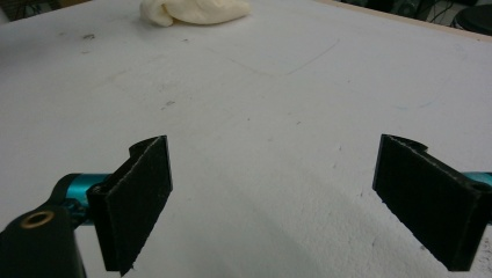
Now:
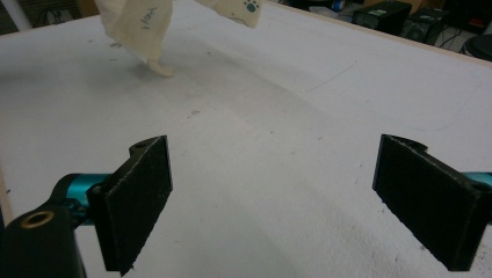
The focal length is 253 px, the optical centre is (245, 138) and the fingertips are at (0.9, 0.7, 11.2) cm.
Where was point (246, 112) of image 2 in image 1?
[223, 100]
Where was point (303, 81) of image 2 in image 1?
[283, 64]
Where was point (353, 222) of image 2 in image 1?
[330, 209]
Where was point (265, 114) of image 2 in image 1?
[242, 100]
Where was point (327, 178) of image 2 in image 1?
[305, 164]
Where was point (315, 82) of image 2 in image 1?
[295, 65]
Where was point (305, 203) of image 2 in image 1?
[281, 191]
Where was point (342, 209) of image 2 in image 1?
[320, 195]
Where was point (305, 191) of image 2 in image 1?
[282, 179]
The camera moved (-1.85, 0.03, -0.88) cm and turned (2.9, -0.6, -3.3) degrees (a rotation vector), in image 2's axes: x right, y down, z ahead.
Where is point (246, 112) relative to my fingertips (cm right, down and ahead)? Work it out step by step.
In image 1: (223, 100)
Lens distortion: small
With the camera's turn undone = (223, 100) rotated by (-2.9, 0.6, 3.3) degrees = (228, 112)
Shift in x = 228 - 246 = -18 px
Pixels from centre = 228 - 245 = -17 px
Depth = (focal length × move right - pixels from centre × move ahead) / shift = (253 × (-1.85) - (-17) × (-0.88)) / (-18) = (-468.05 - 14.96) / (-18) = -483.01 / (-18) = 26.8 cm
Right of the camera = (x - centre x) × depth / focal length = (246 - 245) × 26.8 / 253 = 0.1 cm
Down from the camera = (y - centre y) × depth / focal length = (112 - 138) × 26.8 / 253 = -2.8 cm
Offset = (right, down, depth) - fingertips = (0.1, -2.8, 26.8) - (0.9, 0.7, 11.2) = (-0.8, -3.5, 15.6) cm
Between the fingers? no
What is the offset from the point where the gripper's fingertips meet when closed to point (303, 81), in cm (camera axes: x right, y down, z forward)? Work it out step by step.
In image 1: (283, 64)
Lens distortion: small
With the camera's turn undone = (283, 64) rotated by (-2.9, 0.6, 3.3) degrees = (289, 80)
Shift in x = 289 - 303 = -14 px
Pixels from centre = 289 - 245 = 44 px
Depth = (focal length × move right - pixels from centre × move ahead) / shift = (253 × (-1.85) - 44 × (-0.88)) / (-14) = (-468.05 - (-38.72)) / (-14) = -429.33 / (-14) = 30.7 cm
Right of the camera = (x - centre x) × depth / focal length = (303 - 245) × 30.7 / 253 = 7.0 cm
Down from the camera = (y - centre y) × depth / focal length = (81 - 138) × 30.7 / 253 = -6.9 cm
Offset = (right, down, depth) - fingertips = (7.0, -6.9, 30.7) - (0.9, 0.7, 11.2) = (6.1, -7.6, 19.5) cm
Between the fingers? no
